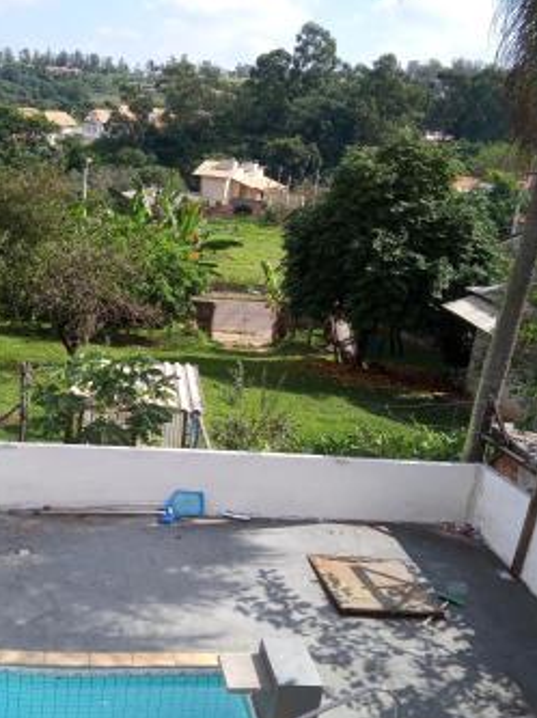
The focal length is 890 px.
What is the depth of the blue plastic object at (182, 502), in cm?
888.3
